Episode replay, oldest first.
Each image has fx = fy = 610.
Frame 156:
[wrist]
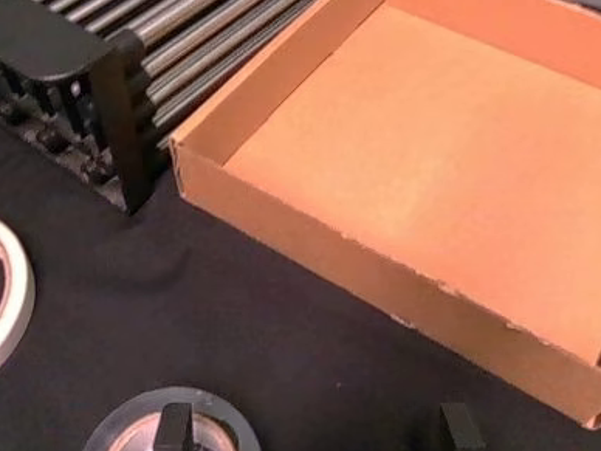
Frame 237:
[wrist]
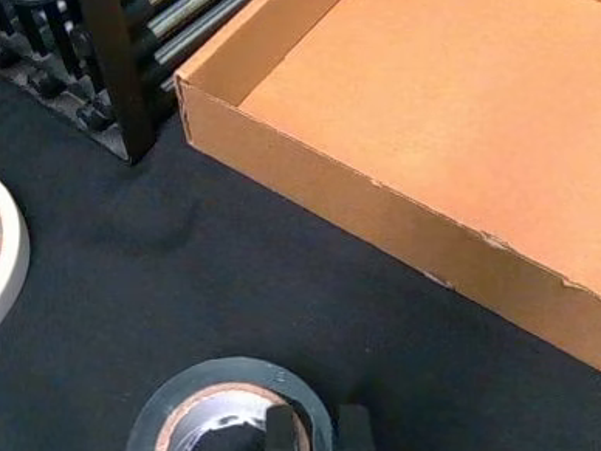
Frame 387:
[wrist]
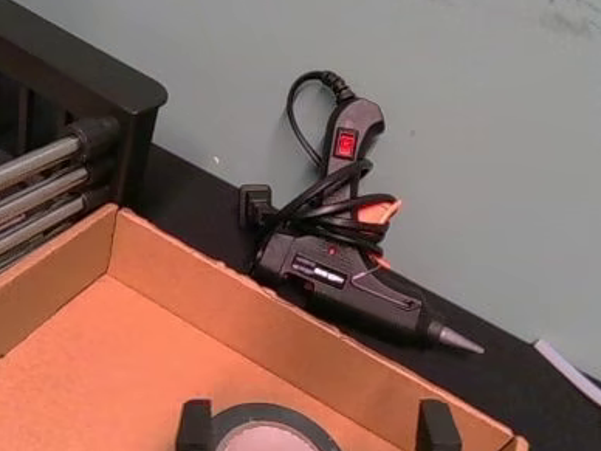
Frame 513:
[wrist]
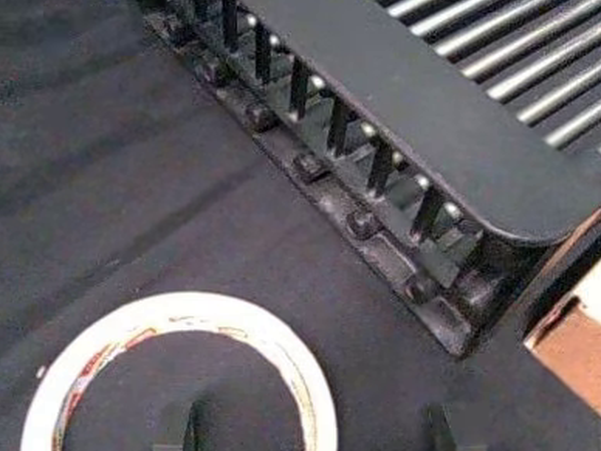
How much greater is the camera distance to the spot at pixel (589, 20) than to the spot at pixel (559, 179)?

166mm.

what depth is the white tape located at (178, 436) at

166mm.

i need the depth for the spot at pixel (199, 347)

204mm.

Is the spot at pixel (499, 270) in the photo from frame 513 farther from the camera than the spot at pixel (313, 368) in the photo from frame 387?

No.

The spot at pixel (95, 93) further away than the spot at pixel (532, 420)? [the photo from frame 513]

Yes.

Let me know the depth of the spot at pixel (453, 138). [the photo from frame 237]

262mm.

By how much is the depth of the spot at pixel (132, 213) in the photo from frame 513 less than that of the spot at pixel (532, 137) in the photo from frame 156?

84mm.

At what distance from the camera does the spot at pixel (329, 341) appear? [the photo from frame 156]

244mm.

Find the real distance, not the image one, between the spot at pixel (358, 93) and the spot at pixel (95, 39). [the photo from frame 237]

121mm.

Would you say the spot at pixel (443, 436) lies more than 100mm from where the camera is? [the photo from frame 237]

Yes.

